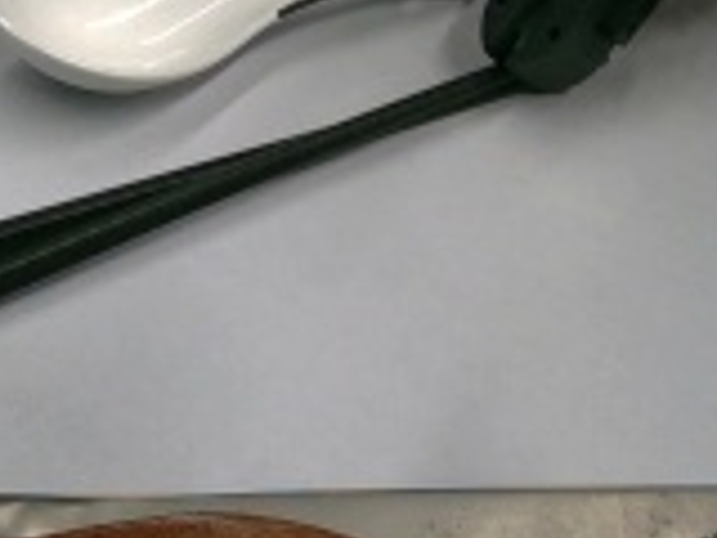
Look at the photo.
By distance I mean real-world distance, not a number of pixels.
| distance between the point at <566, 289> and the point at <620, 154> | 50 mm. |
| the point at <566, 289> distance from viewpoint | 199 mm. |
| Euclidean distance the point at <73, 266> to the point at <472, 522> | 81 mm. |
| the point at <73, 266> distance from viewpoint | 171 mm. |
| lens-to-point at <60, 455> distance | 145 mm. |
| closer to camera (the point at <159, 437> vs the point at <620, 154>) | The point at <159, 437>. |
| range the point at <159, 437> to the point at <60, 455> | 16 mm. |
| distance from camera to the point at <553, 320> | 192 mm. |
